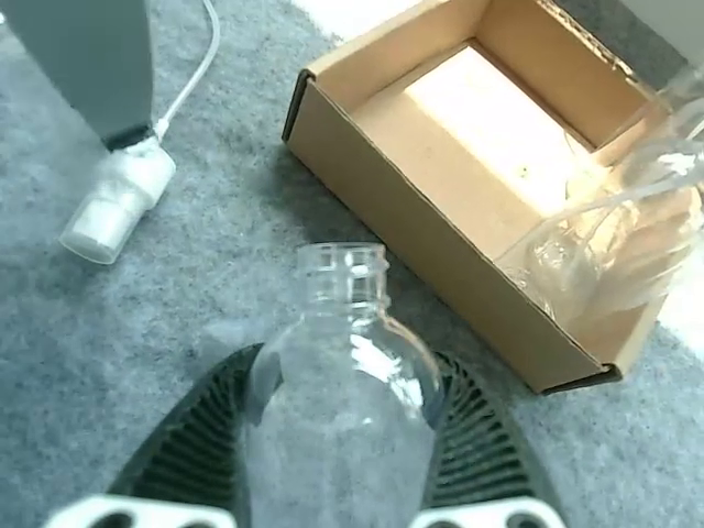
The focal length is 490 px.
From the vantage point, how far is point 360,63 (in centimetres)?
19.8

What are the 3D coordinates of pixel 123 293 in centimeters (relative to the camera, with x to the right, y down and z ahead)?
(-7.9, 1.0, 16.4)

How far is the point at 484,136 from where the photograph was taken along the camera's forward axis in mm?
255

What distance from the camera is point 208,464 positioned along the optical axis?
87mm

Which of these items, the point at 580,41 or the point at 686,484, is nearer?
the point at 686,484

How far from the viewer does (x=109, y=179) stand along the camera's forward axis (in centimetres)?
16.3

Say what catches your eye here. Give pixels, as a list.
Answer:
- open-necked bottle (342,375)

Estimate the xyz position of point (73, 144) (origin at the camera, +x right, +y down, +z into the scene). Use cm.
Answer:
(-10.6, -4.4, 18.1)

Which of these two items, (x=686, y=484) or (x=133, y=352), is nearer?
(x=133, y=352)

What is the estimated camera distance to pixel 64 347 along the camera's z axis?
0.152 m

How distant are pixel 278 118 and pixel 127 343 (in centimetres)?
11.4

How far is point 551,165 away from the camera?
26.2cm

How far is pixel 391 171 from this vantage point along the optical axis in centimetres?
17.2

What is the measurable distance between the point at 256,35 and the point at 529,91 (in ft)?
0.498

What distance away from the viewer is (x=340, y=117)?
0.174 metres

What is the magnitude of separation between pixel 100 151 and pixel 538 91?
0.225m

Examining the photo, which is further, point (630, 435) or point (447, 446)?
point (630, 435)

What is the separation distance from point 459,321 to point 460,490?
12.2 centimetres
